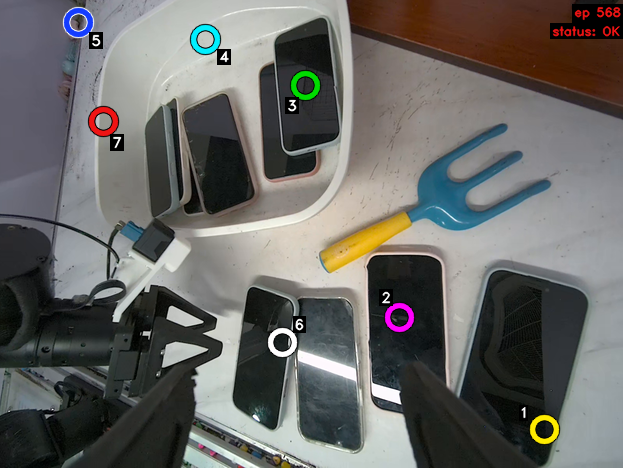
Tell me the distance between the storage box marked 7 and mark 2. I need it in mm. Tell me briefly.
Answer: 452 mm
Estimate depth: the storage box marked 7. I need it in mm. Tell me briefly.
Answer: Roughly 349 mm.
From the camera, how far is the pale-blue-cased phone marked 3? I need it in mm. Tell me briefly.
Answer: Roughly 321 mm.
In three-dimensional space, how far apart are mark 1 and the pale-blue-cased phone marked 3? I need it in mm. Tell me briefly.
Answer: About 392 mm.
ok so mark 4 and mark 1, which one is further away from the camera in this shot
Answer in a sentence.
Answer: Mark 4, it's more distant.
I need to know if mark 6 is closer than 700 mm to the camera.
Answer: Yes.
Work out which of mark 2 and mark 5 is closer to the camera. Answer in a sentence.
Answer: The nearer one is mark 2.
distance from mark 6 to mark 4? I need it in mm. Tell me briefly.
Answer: Just about 386 mm.
